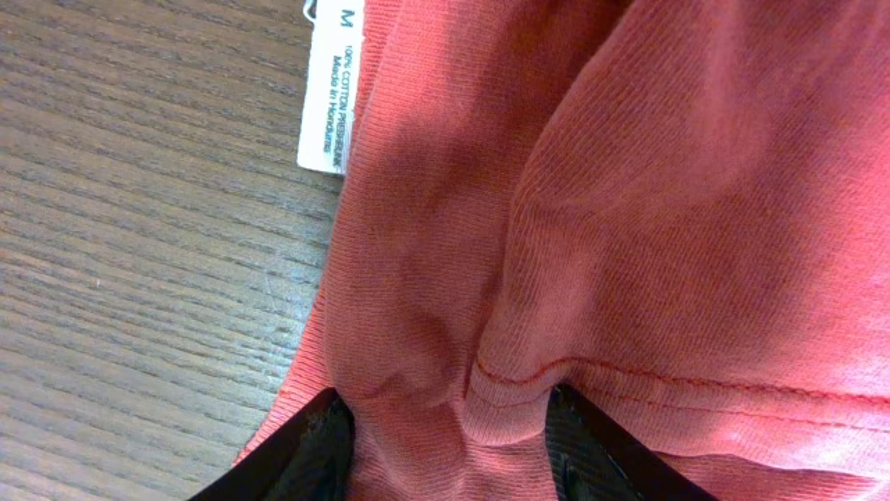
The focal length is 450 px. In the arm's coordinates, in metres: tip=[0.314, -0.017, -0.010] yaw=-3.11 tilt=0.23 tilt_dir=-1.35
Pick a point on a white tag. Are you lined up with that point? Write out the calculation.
White tag: at (335, 54)
Where the gripper would land: (443, 410)
Error right in the image ≈ -0.020 m
Error up in the image ≈ 0.071 m
Image right, in the arm's axes = (cos(yaw), sin(yaw)) = (cos(-3.11), sin(-3.11)) = (-1.000, -0.032)
Image up, in the arm's axes = (-sin(yaw), cos(yaw)) = (0.032, -1.000)
Move = error right · image right + error up · image up = -0.020 · (-1.000, -0.032) + 0.071 · (0.032, -1.000) = (0.022, -0.070) m
Target = tip + move = (0.314, -0.017) + (0.022, -0.070) = (0.336, -0.087) m
Distance to move = √(0.022² + (-0.070)²) = 0.073 m
Lined up (within 0.02 m)? 0.073 ≥ 0.02, so no
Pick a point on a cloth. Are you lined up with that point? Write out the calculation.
Cloth: at (613, 224)
Where the gripper would land: (443, 410)
Error right in the image ≈ 0.030 m
Error up in the image ≈ 0.041 m
Image right, in the arm's axes = (cos(yaw), sin(yaw)) = (cos(-3.11), sin(-3.11)) = (-1.000, -0.032)
Image up, in the arm's axes = (-sin(yaw), cos(yaw)) = (0.032, -1.000)
Move = error right · image right + error up · image up = 0.030 · (-1.000, -0.032) + 0.041 · (0.032, -1.000) = (-0.029, -0.042) m
Target = tip + move = (0.314, -0.017) + (-0.029, -0.042) = (0.285, -0.059) m
Distance to move = √((-0.029)² + (-0.042)²) = 0.051 m
Lined up (within 0.02 m)? 0.051 ≥ 0.02, so no
